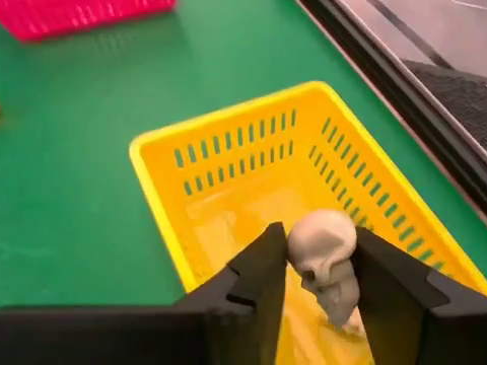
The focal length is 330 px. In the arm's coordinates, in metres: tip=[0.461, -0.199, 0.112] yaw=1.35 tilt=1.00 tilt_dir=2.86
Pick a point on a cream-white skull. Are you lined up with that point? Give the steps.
Cream-white skull: at (322, 238)
Going straight down, the gripper lands at: (320, 239)
Error right in the image ≈ -0.003 m
Error up in the image ≈ -0.008 m
Image right, in the arm's axes = (cos(yaw), sin(yaw)) = (cos(1.35), sin(1.35)) = (0.219, 0.976)
Image up, in the arm's axes = (-sin(yaw), cos(yaw)) = (-0.976, 0.219)
Move = error right × image right + error up × image up = -0.003 × (0.219, 0.976) + (-0.008) × (-0.976, 0.219) = (0.007, -0.005) m
Target = tip + move = (0.461, -0.199) + (0.007, -0.005) = (0.468, -0.204) m
Distance to move = √(0.007² + (-0.005)²) = 0.009 m
Lined up (within 0.02 m)? 0.009 < 0.02, so yes
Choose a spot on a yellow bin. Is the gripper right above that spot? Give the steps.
Yellow bin: at (279, 157)
Going straight down, the gripper lands at: (320, 239)
Error right in the image ≈ -0.011 m
Error up in the image ≈ 0.094 m
Image right, in the arm's axes = (cos(yaw), sin(yaw)) = (cos(1.35), sin(1.35)) = (0.219, 0.976)
Image up, in the arm's axes = (-sin(yaw), cos(yaw)) = (-0.976, 0.219)
Move = error right × image right + error up × image up = -0.011 × (0.219, 0.976) + 0.094 × (-0.976, 0.219) = (-0.094, 0.010) m
Target = tip + move = (0.461, -0.199) + (-0.094, 0.010) = (0.367, -0.189) m
Distance to move = √((-0.094)² + 0.010²) = 0.095 m
Lined up (within 0.02 m)? 0.095 ≥ 0.02, so no
